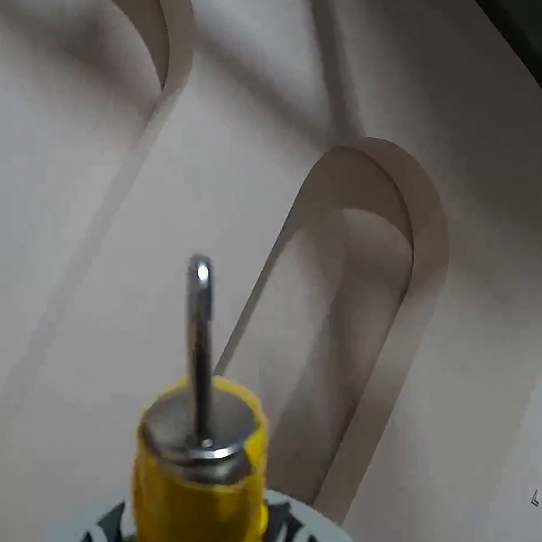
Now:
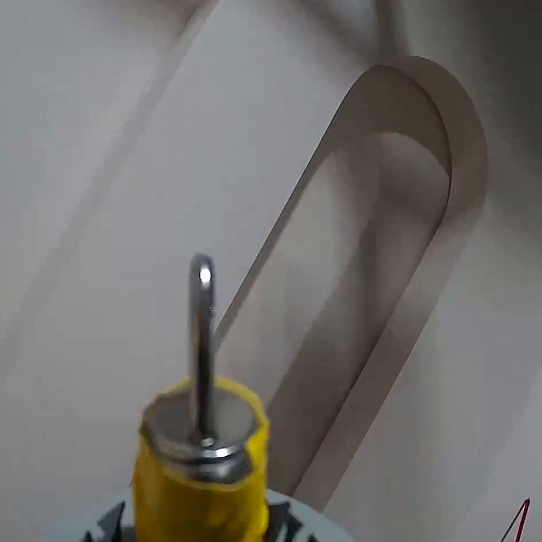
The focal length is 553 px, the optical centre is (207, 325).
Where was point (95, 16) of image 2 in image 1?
[60, 118]
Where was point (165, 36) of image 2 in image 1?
[129, 133]
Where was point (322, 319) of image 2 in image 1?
[298, 393]
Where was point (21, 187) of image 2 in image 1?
out of view
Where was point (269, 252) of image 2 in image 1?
[241, 332]
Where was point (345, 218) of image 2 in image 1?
[313, 293]
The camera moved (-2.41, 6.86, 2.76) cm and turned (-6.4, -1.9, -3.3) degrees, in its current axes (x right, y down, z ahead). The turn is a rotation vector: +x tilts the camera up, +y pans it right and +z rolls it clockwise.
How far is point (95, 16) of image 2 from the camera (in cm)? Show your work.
In image 1: (60, 118)
Lens distortion: too large to triangulate
Depth ~ 150.6 cm
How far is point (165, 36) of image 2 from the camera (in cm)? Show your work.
In image 1: (129, 133)
Lens distortion: too large to triangulate
Depth ~ 160.2 cm
